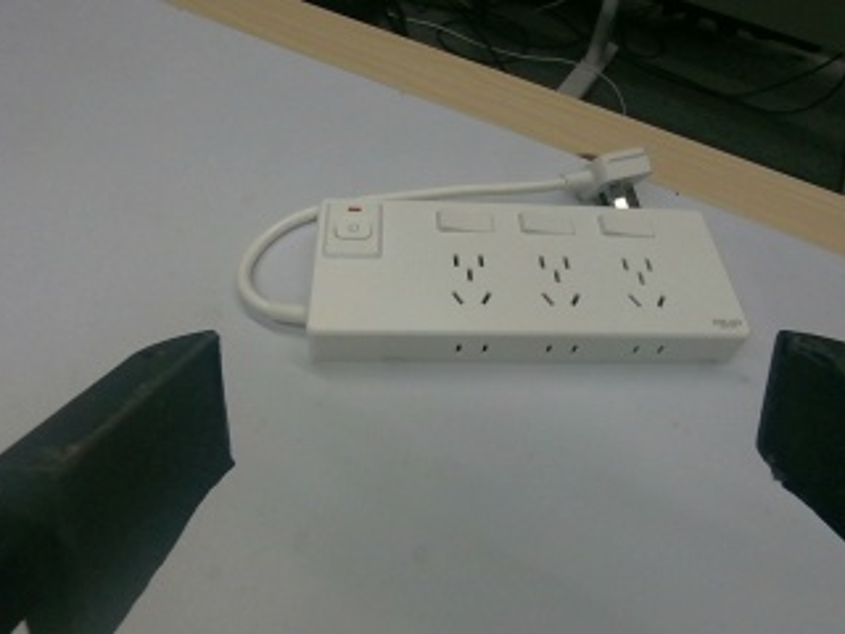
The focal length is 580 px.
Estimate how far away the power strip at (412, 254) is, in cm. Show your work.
Actual size: about 25.1 cm
Edges: (244, 254), (716, 254)
Size in the image = 716 - 244 = 472 px
Depth = focal length * actual size / size in the image = 580 * 25.1 / 472 = 30.8 cm
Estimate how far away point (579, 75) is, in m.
1.55
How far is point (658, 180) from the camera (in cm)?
41.2
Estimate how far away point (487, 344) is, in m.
0.27
